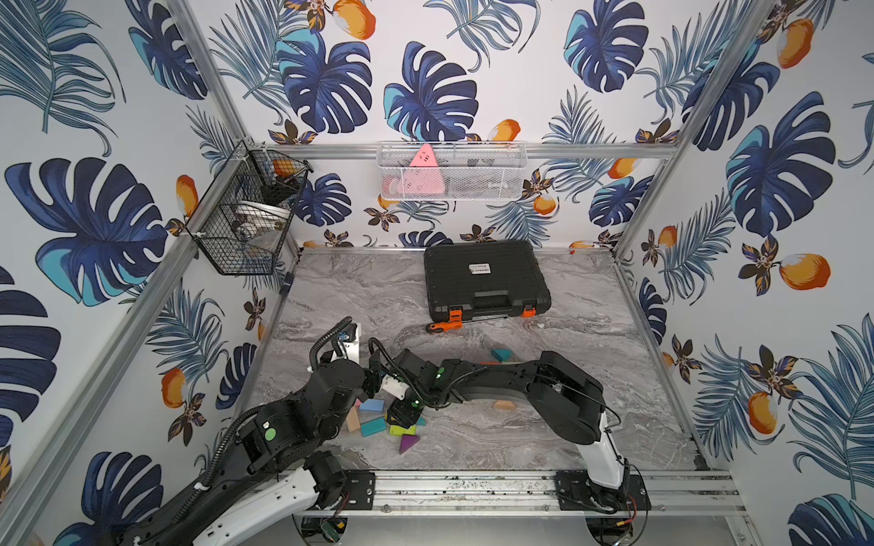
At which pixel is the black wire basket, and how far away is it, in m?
(239, 226), 0.849 m
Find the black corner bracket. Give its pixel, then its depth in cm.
(290, 276), 116.3 cm
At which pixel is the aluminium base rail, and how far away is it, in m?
(397, 492), 0.771 m
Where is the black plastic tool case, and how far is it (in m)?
(468, 279), 1.085 m
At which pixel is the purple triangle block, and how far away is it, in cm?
(407, 441), 81.6 cm
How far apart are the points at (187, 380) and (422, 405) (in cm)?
51.5
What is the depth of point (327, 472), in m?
0.66
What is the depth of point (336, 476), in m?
0.67
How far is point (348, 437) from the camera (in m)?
0.83
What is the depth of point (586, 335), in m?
1.03
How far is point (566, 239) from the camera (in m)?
1.27
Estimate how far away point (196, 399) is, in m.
0.77
